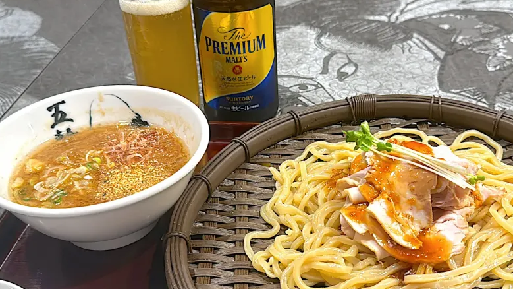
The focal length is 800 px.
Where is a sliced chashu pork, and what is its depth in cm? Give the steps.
Location: (404, 202)
Endpoints: (403, 245), (404, 162)
Size in pixels = sqrt((404 - 403)^2 + (245 - 162)^2) = 83 px
Real size ≈ 5.2 cm
Depth = focal length * real size / size in pixels = 800 * 5.2 / 83 = 50.1 cm
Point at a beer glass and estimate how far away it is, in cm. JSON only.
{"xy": [161, 34], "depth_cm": 62.1}
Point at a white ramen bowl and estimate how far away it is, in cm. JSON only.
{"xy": [77, 119], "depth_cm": 56.5}
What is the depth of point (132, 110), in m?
0.569
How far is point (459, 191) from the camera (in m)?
0.506
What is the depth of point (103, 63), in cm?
76.2
